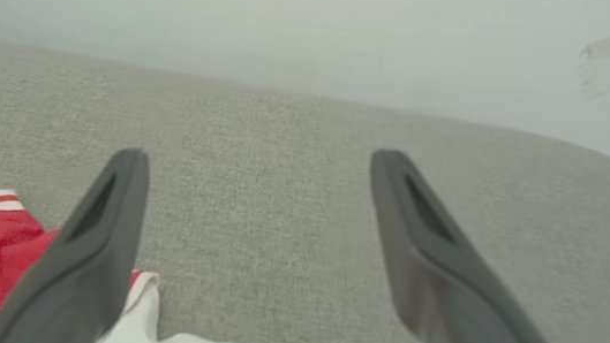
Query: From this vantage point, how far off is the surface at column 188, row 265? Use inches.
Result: Around 9.8 in
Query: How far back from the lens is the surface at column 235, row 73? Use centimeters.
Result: Around 56.9 cm
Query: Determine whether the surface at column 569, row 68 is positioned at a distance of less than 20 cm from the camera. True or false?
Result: False
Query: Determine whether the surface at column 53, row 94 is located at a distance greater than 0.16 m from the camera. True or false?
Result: True
